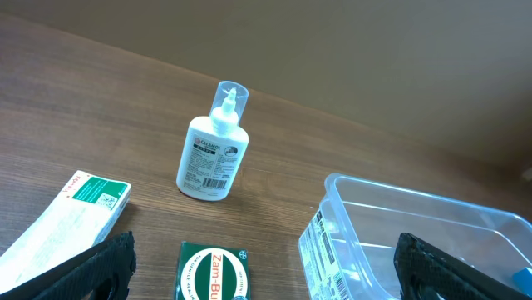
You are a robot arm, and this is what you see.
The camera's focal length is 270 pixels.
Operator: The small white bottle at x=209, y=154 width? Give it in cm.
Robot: Around 6 centimeters.
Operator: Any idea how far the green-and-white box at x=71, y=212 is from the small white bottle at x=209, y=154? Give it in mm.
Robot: Around 125 millimeters.
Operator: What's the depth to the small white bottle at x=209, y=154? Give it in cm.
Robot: Around 27 centimeters.
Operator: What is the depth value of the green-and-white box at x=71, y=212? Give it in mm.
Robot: Around 219 millimeters.
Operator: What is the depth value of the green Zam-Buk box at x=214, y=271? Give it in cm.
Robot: Around 22 centimeters.
